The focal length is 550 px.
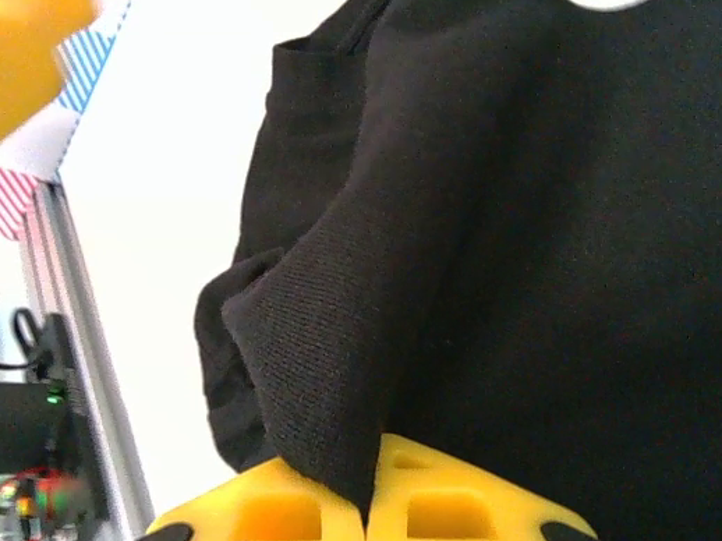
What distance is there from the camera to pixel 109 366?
0.367 m

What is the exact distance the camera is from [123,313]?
0.370 m

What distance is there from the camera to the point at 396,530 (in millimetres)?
63

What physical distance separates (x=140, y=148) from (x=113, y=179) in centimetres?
4.7

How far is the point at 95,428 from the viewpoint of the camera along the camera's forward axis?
35.3 centimetres

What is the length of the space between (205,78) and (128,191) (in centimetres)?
11.1

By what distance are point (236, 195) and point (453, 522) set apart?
0.249 meters

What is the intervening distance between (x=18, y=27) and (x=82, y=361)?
34.5 centimetres

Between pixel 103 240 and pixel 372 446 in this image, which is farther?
pixel 103 240

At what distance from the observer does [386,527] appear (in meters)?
0.063

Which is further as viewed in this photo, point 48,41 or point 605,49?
point 605,49

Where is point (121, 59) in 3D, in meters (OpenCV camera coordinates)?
(-0.212, -0.187, 0.476)

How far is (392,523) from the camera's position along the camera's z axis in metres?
0.064

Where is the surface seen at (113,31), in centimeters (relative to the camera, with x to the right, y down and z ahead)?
(-25.0, -24.2, 54.2)

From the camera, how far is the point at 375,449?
0.080m

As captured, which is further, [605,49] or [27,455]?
[27,455]

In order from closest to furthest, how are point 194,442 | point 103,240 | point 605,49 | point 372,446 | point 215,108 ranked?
point 372,446
point 605,49
point 194,442
point 215,108
point 103,240

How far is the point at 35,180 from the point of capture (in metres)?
0.592

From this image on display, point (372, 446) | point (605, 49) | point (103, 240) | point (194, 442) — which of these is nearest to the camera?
point (372, 446)

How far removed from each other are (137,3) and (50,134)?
0.612ft

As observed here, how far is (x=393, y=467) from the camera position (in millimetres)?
78

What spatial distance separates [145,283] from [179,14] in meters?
0.207

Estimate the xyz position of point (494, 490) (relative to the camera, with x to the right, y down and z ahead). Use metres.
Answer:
(0.017, 0.028, 0.071)
